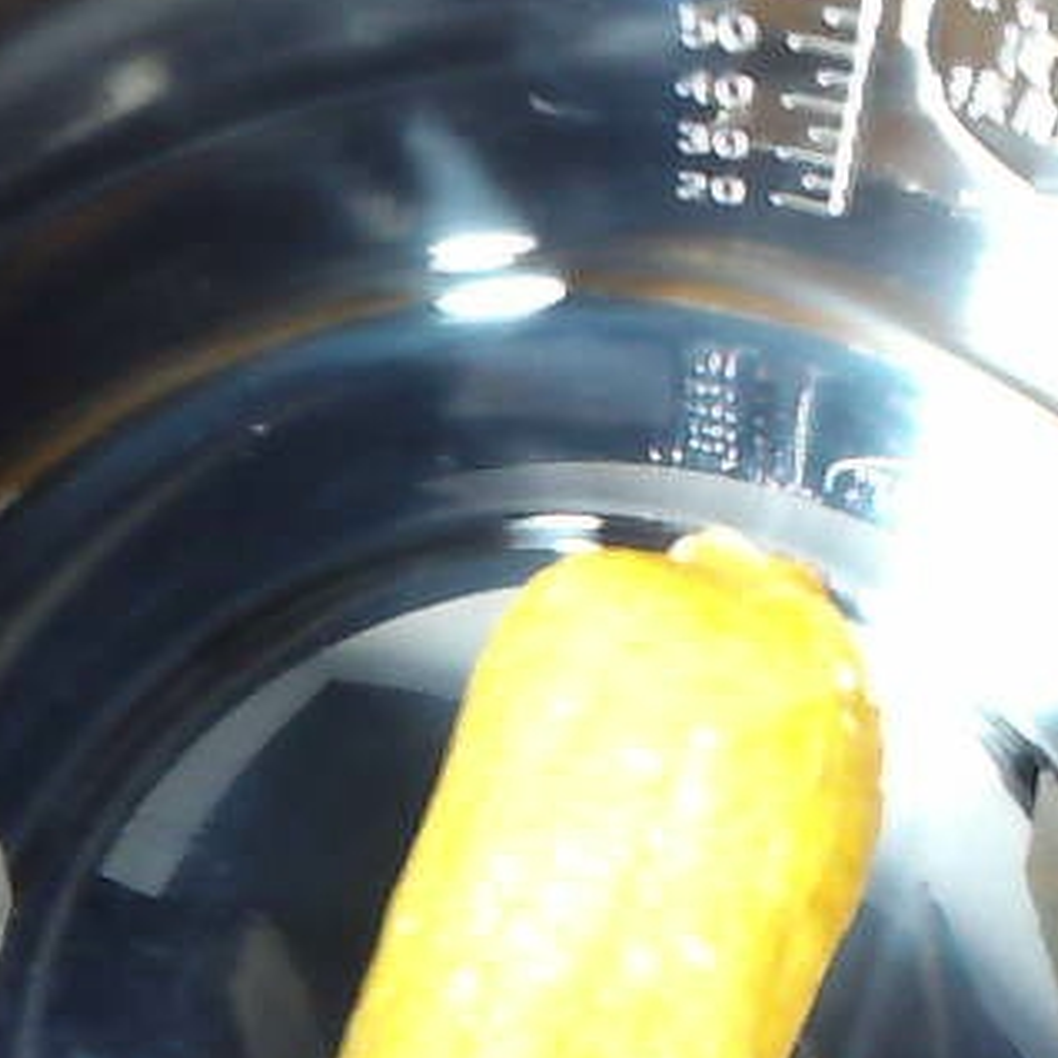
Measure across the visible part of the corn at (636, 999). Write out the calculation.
Real size ≈ 3.4 cm
Endpoints: (391, 910), (785, 1054)
Size in the image = √((785 - 391)² + (1054 - 910)²) = 419 px
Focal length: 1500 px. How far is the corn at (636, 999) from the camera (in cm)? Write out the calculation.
Depth = focal length · real size / size in the image = 1500 · 3.4 / 419 = 12.2 cm
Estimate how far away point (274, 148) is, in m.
0.15
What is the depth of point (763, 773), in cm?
11.9
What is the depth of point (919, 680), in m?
0.18
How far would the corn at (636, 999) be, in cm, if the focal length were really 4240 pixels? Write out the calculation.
Depth = focal length · real size / size in the image = 4240 · 3.4 / 419 = 34.4 cm
